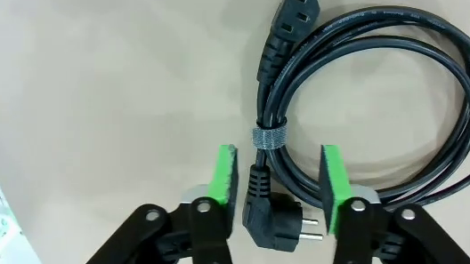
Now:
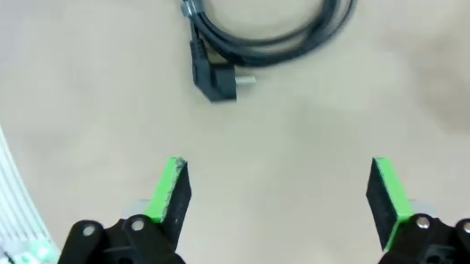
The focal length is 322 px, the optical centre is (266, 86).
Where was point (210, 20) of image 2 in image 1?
[287, 144]
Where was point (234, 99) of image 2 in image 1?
[291, 251]
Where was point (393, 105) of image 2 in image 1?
hidden
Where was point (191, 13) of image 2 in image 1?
[266, 147]
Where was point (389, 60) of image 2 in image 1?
[469, 219]
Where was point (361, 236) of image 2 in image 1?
out of view
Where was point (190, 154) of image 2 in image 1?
hidden
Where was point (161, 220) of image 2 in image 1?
on the gripper
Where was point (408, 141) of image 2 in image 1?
out of view
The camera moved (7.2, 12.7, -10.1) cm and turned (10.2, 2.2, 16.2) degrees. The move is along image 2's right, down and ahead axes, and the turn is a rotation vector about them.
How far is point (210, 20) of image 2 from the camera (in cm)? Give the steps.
Same point in image 1: (287, 144)
Lens distortion: small
With the camera's turn undone = (287, 144) rotated by (-10.2, -2.2, -16.2) degrees = (300, 198)
Shift in y = 198 - 20 = 178 px
Pixels from centre = 198 - 86 = 112 px
Depth = (focal length · move down - pixels from centre · move ahead) / shift = (322 · 12.7 - 112 · (-10.1)) / 178 = (4089.4 - (-1131.2)) / 178 = 5220.6 / 178 = 29.3 cm
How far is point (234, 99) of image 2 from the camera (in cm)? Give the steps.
Same point in image 1: (291, 251)
Lens distortion: too large to triangulate
Depth by eye ≈ 27.8 cm
